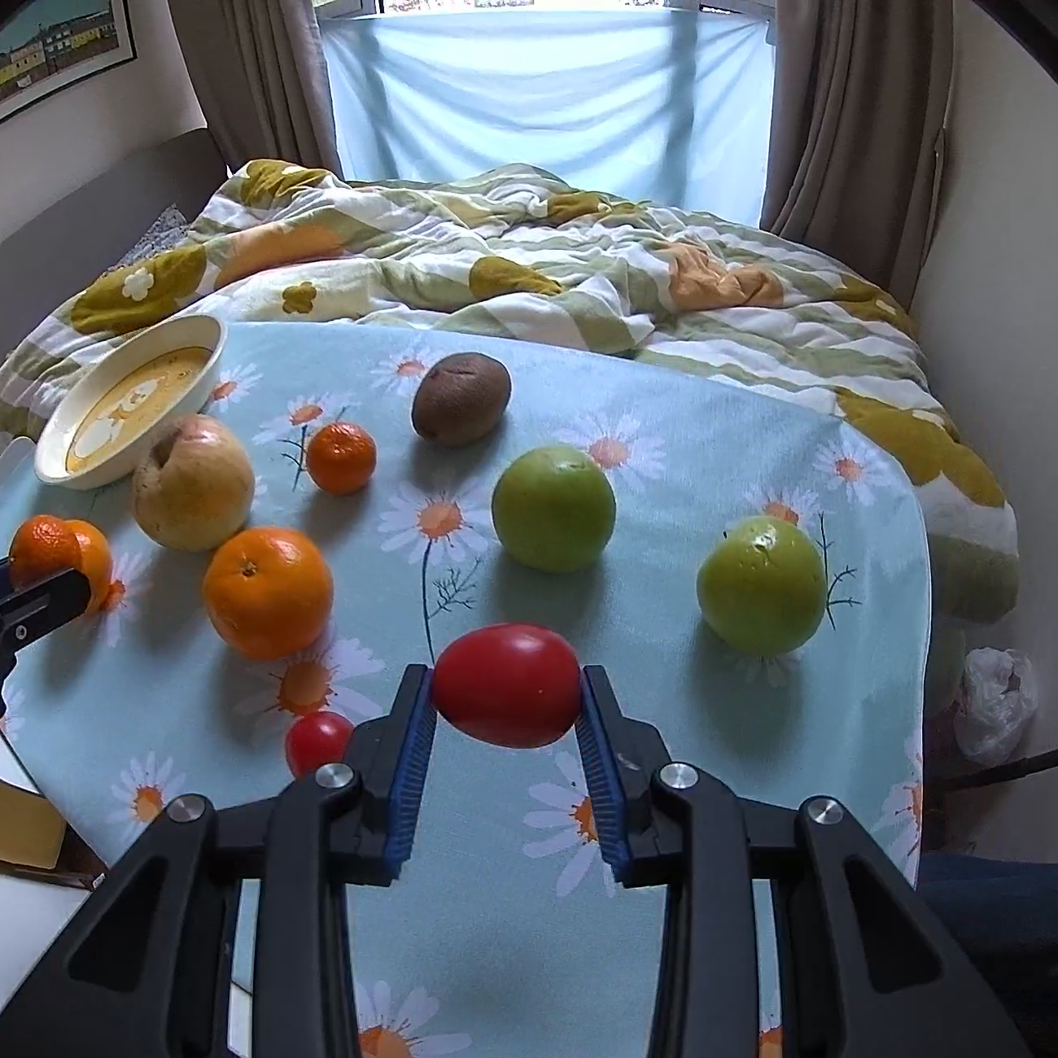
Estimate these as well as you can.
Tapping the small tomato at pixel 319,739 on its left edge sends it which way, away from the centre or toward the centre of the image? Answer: toward the centre
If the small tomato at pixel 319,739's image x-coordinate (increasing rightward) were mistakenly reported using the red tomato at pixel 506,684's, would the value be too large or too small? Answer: too large
